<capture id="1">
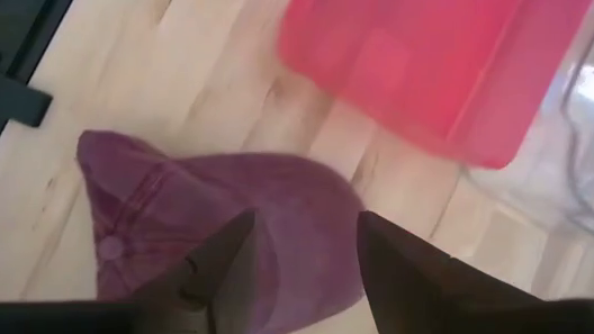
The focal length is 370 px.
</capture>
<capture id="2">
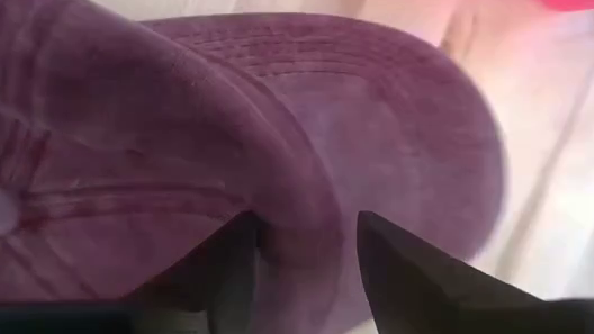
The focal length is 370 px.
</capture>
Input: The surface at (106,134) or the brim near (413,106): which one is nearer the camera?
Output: surface at (106,134)
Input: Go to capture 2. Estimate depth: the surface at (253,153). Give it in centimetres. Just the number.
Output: 11.3
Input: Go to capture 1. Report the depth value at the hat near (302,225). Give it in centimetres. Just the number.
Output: 24.8
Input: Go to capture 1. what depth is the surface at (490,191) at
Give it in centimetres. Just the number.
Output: 33.7
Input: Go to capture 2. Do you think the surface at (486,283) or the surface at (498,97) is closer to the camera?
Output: surface at (486,283)
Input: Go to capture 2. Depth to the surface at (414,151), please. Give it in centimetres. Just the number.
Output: 14.7
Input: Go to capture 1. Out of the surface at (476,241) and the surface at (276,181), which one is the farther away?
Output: surface at (476,241)
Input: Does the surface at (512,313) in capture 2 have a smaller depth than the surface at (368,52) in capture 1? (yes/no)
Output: yes
